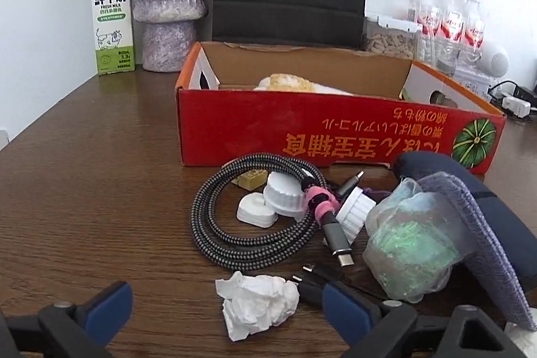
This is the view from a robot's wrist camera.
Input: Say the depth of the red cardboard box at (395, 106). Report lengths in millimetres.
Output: 260 millimetres
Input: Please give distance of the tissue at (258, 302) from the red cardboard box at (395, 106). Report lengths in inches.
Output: 8 inches
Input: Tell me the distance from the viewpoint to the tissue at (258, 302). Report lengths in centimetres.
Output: 16 centimetres
